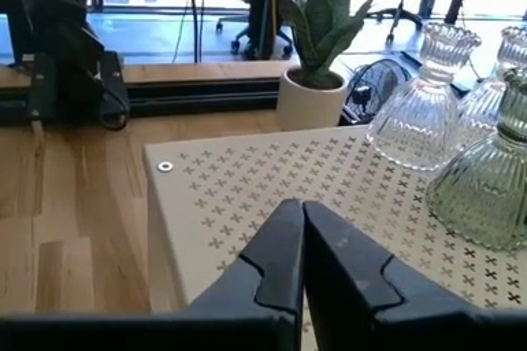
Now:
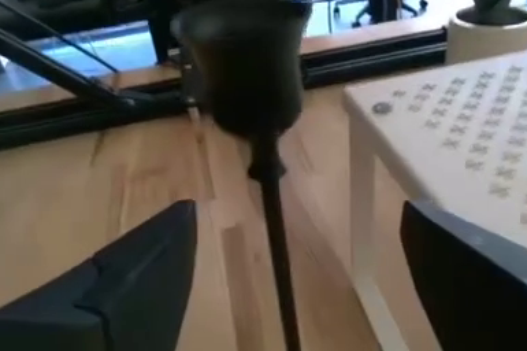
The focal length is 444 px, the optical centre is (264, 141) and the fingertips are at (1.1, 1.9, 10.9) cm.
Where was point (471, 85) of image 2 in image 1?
[237, 156]
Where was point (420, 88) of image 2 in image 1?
[201, 153]
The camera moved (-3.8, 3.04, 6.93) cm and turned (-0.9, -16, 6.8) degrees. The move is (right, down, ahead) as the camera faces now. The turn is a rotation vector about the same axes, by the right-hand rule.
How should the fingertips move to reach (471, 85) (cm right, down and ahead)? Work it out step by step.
Same point in image 1: (237, 156)
Lens distortion: small
Without the rotation = (237, 156) rotated by (0.9, 16, -6.8) degrees = (364, 145)
Parallax in x = 364 − 471 = -107 px
Pixels from centre = 364 − 264 = 100 px
Depth = (focal length × move right − pixels from centre × move ahead) / parallax = (444 × (-3.8) − 100 × 6.93) / (-107) = (-1687.2 − 693) / (-107) = -2380.2 / (-107) = 22.2 cm
Right of the camera = (x − centre x) × depth / focal length = (471 − 264) × 22.2 / 444 = 10.3 cm
Down from the camera = (y − centre y) × depth / focal length = (85 − 141) × 22.2 / 444 = -2.8 cm
Offset = (right, down, depth) − fingertips = (10.3, -2.8, 22.2) − (1.1, 1.9, 10.9) = (9.2, -4.7, 11.3) cm
Between the fingers? no
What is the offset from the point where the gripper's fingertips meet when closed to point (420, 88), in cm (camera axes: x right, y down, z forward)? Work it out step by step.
Same point in image 1: (201, 153)
Lens distortion: small
Without the rotation = (201, 153) rotated by (0.9, 16, -6.8) degrees = (327, 146)
Parallax in x = 327 − 420 = -93 px
Pixels from centre = 327 − 264 = 63 px
Depth = (focal length × move right − pixels from centre × move ahead) / parallax = (444 × (-3.8) − 63 × 6.93) / (-93) = (-1687.2 − 436.59) / (-93) = -2123.79 / (-93) = 22.8 cm
Right of the camera = (x − centre x) × depth / focal length = (420 − 264) × 22.8 / 444 = 8.0 cm
Down from the camera = (y − centre y) × depth / focal length = (88 − 141) × 22.8 / 444 = -2.7 cm
Offset = (right, down, depth) − fingertips = (8.0, -2.7, 22.8) − (1.1, 1.9, 10.9) = (6.9, -4.6, 11.9) cm
Between the fingers? no
